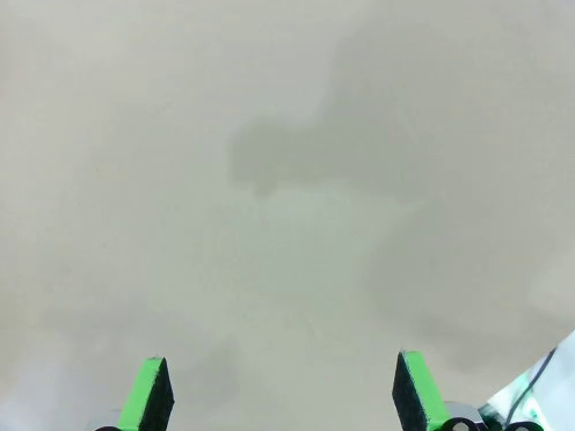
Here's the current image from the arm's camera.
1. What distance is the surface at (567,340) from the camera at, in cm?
The depth is 42.0 centimeters.
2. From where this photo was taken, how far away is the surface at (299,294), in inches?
It's 12.0 inches away.
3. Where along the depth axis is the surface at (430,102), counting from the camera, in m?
Estimated at 0.250 meters.
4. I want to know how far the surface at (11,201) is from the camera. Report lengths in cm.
The camera is 30.0 centimeters from the surface at (11,201).
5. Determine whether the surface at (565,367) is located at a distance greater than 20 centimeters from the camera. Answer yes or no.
yes
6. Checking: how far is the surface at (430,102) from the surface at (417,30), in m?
That's roughly 0.046 meters.
